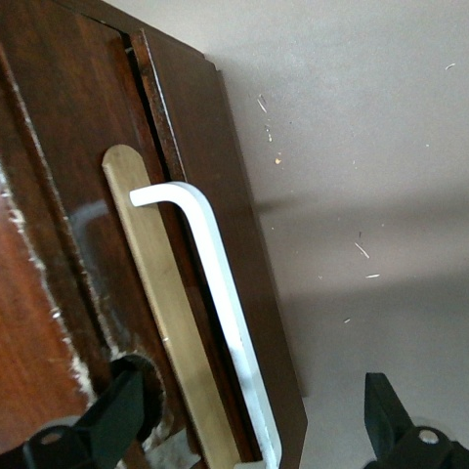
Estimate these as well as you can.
Input: tool tip to the white handle at (181, 194), in tool frame
Output: 31 millimetres left, 81 millimetres up, 5 millimetres forward
